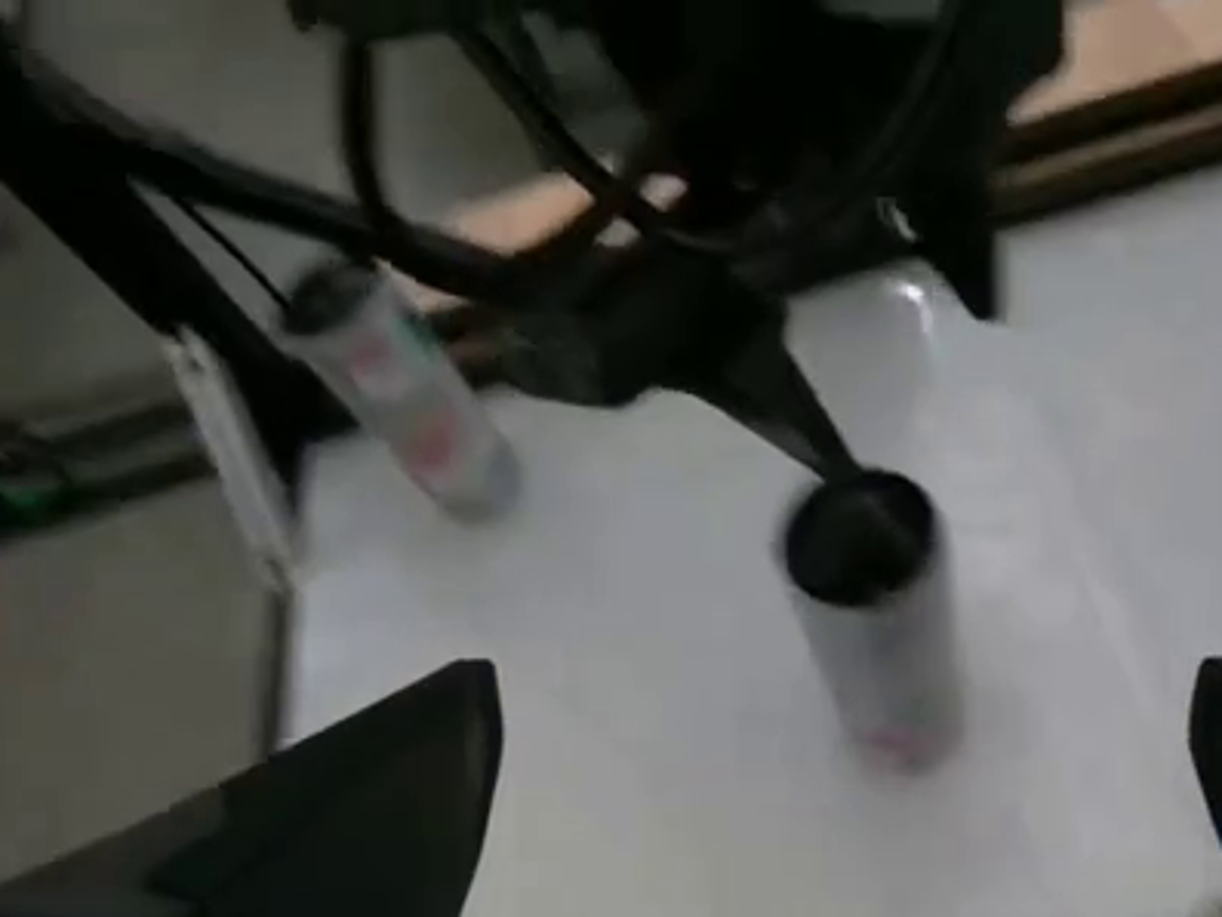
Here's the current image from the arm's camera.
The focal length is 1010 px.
How big is the white canned beverage at x=352, y=333 along its longest side (inches)? Digits only. Answer: 6.2
What width must the gripper clear to close on the white canned beverage at x=352, y=333 (inches)? Digits only. Answer: 2.1
Could you estimate how far the white canned beverage at x=352, y=333 is from the camera (inches)? Digits only. Answer: 18.1
